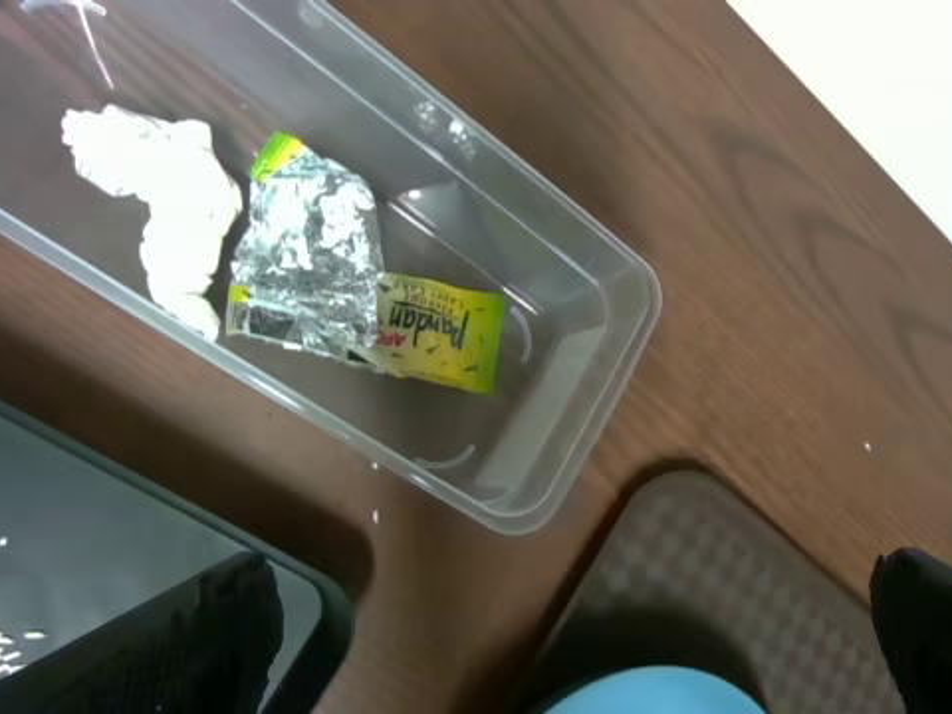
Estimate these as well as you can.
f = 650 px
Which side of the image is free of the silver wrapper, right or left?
Right
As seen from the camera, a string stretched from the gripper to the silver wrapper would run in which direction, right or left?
Left
